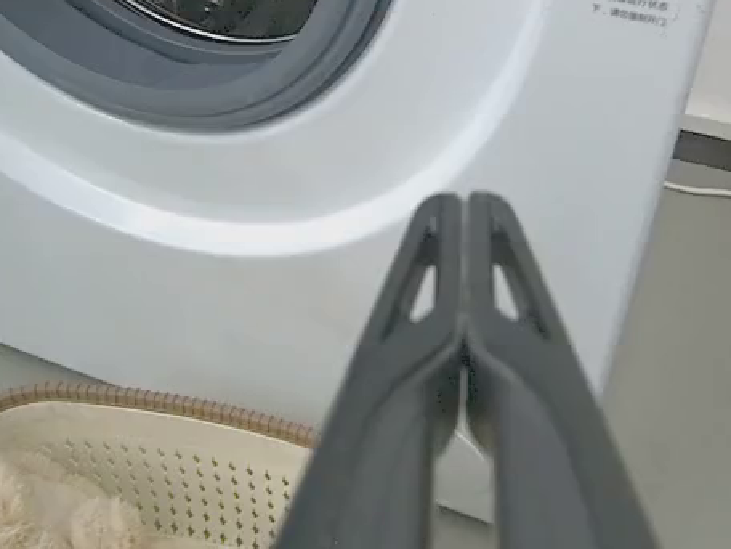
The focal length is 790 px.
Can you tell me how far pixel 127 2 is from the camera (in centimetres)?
54.1

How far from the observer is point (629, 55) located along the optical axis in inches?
11.80

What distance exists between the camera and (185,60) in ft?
1.662

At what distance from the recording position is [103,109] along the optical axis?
494 millimetres

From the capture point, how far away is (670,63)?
0.968ft

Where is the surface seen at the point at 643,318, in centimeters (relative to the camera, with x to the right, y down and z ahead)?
(27.4, 4.3, 76.6)

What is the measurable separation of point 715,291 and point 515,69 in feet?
1.825

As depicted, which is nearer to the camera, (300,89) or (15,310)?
(300,89)

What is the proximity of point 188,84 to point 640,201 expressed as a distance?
26.7 cm

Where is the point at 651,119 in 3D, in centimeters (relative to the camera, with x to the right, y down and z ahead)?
(12.0, -6.5, 31.5)

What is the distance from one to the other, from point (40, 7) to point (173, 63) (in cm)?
9.0

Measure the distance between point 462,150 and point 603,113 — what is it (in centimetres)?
7.7

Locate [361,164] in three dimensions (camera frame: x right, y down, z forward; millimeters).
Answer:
(-3, -61, 428)

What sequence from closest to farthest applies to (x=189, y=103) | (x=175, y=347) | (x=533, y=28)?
(x=533, y=28) < (x=189, y=103) < (x=175, y=347)

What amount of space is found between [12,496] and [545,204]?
35.8cm

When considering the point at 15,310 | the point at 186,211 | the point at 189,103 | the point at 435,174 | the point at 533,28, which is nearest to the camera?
the point at 533,28

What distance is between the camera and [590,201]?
0.357 metres

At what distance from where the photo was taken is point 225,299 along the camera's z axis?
21.14 inches

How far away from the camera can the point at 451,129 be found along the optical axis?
1.258 ft

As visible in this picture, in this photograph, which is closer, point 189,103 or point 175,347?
point 189,103

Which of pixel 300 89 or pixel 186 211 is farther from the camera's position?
pixel 186 211

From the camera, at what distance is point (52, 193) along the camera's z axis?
543 millimetres

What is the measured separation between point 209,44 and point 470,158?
23.4 cm
